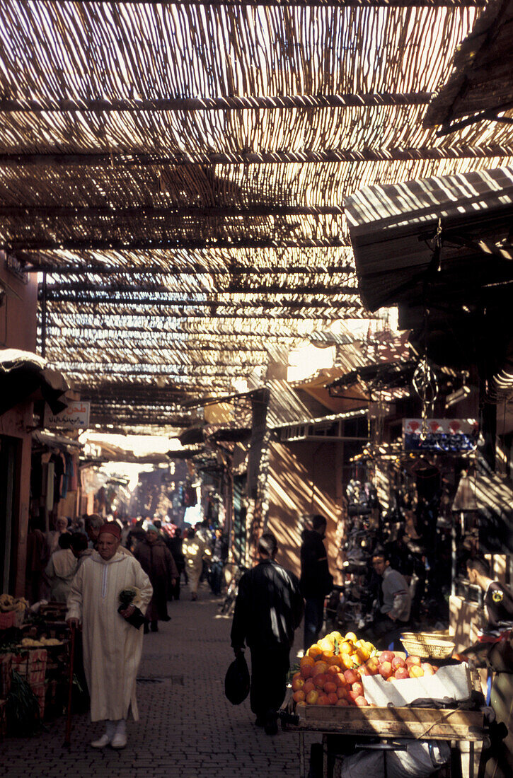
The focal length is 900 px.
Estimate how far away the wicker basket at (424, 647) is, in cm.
585.9
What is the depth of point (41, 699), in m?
8.203
